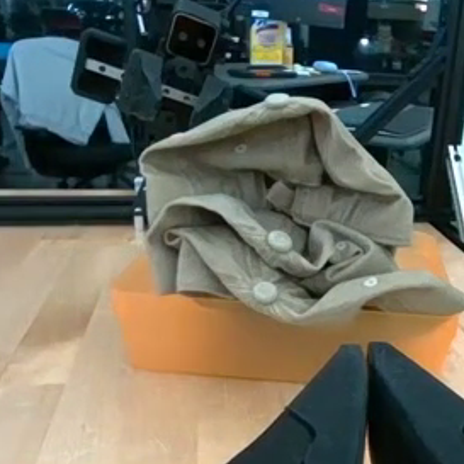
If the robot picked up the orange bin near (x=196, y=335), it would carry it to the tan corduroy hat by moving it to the right in the frame.
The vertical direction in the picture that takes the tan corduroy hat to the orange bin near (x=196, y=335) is down.
